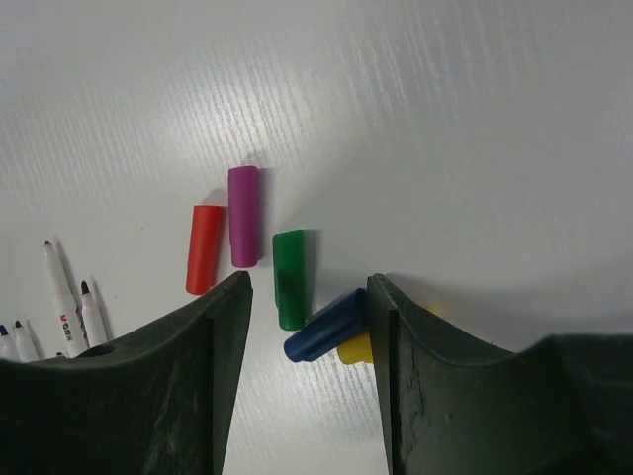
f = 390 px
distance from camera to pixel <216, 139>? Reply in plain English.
Estimated at 16.4 centimeters.

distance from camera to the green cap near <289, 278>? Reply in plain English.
Estimated at 15.6 centimeters.

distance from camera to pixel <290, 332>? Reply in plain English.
Estimated at 16.8 centimeters.

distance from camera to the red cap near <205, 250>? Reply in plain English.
Estimated at 16.9 centimeters.

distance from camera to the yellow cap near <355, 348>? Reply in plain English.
Estimated at 15.0 centimeters.

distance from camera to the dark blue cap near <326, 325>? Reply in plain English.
Estimated at 15.2 centimeters.

